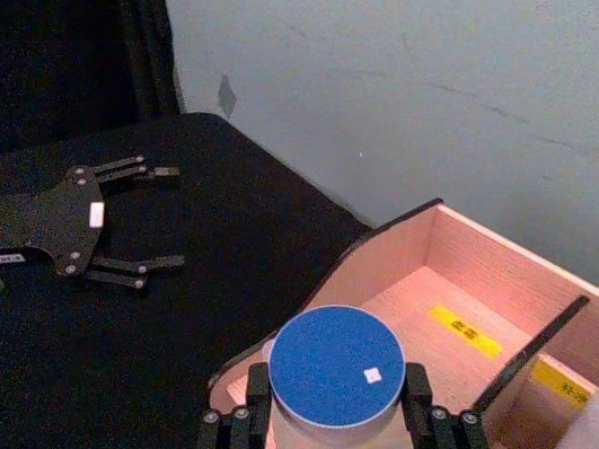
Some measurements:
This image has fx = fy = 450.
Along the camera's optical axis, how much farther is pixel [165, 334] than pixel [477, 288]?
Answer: About 9.4 cm.
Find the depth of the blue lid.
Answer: About 14.5 cm.
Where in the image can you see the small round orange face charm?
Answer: Not found.
